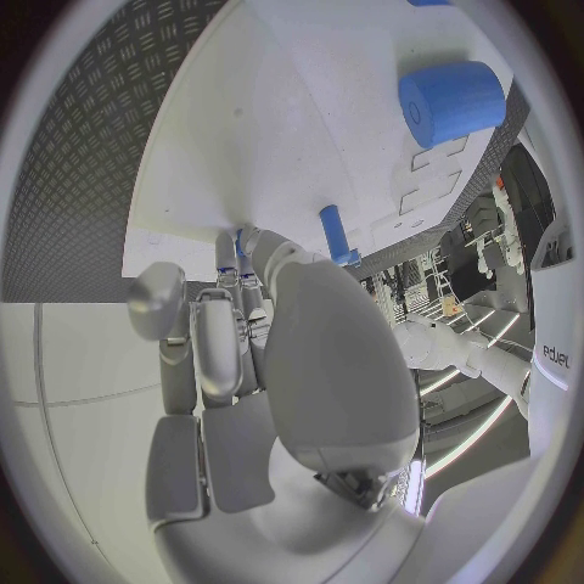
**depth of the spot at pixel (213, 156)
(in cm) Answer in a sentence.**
The z-distance from the camera to the spot at pixel (213, 156) is 6.5 cm.

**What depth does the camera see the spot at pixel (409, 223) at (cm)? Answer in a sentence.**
The spot at pixel (409, 223) lies at roughly 20.8 cm from the camera.

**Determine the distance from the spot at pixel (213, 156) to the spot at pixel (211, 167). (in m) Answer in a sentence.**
As the crow flies, the spot at pixel (213, 156) to the spot at pixel (211, 167) is 0.006 m.

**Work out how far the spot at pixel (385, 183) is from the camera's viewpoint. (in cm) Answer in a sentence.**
The distance between the lens and the spot at pixel (385, 183) is 12.2 cm.

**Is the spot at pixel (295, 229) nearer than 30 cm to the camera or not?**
yes

